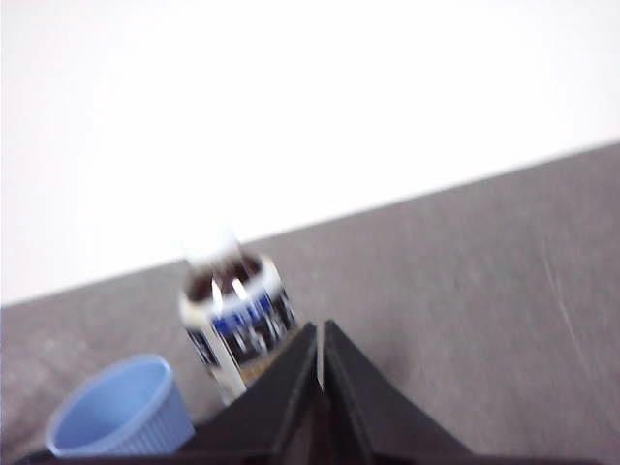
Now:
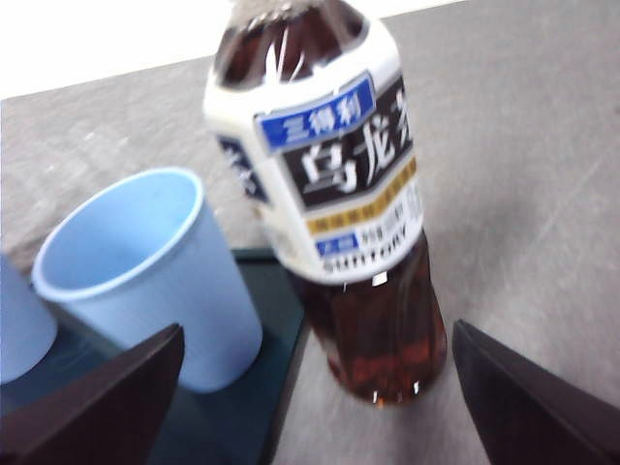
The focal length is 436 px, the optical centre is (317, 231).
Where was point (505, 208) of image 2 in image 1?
[389, 361]
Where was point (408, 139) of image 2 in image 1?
[292, 320]
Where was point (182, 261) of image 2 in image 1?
[158, 418]
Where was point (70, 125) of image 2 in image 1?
[29, 336]
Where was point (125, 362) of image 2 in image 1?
on the gripper
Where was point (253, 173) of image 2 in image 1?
[209, 349]
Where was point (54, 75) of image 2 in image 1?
[15, 293]
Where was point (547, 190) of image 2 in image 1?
[415, 344]
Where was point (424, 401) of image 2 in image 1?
out of view
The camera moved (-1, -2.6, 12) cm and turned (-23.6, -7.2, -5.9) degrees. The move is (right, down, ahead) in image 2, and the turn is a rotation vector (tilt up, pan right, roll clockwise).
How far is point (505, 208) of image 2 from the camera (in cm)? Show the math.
In image 1: (389, 361)
Lens distortion: small
With the camera's turn undone = (389, 361) rotated by (23.6, 7.2, 5.9) degrees = (439, 188)
Parallax in x = 439 − 505 = -66 px
Pixels from centre = 439 − 317 = 122 px
Depth = (focal length × move right − pixels from centre × move ahead) ÷ parallax = (436 × (-1) − 122 × 12) ÷ (-66) = (-436 − 1464) ÷ (-66) = -1900 ÷ (-66) = 28.8 cm
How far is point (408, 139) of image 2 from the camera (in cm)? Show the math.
In image 1: (292, 320)
Lens distortion: small
With the camera's turn undone = (292, 320) rotated by (23.6, 7.2, 5.9) degrees = (348, 138)
Parallax in x = 348 − 408 = -60 px
Pixels from centre = 348 − 317 = 31 px
Depth = (focal length × move right − pixels from centre × move ahead) ÷ parallax = (436 × (-1) − 31 × 12) ÷ (-60) = (-436 − 372) ÷ (-60) = -808 ÷ (-60) = 13.5 cm
